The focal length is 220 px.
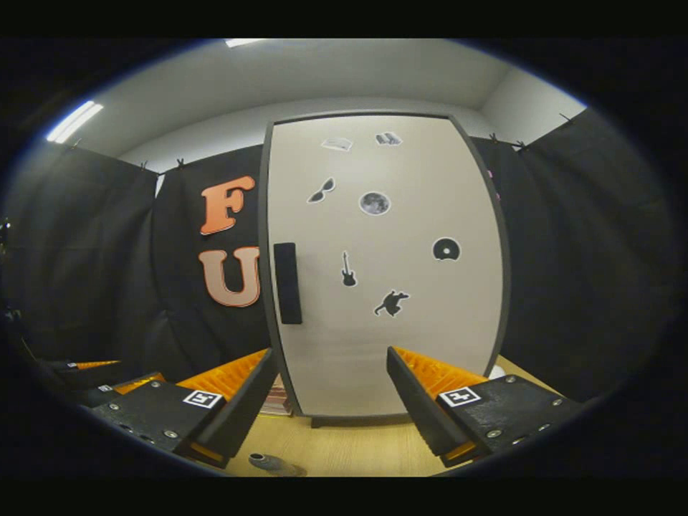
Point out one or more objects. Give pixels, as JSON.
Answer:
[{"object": "grey bottle", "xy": [269, 463]}, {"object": "black handle", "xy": [287, 283]}]

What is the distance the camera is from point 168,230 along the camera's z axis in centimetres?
72.9

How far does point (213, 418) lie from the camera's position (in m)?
0.05

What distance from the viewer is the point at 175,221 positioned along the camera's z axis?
0.75m

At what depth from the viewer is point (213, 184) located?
81.2cm

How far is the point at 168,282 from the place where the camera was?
72.9 centimetres

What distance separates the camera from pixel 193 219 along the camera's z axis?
2.582 feet

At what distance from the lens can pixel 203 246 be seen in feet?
2.69

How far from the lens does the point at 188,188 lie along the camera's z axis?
29.79 inches
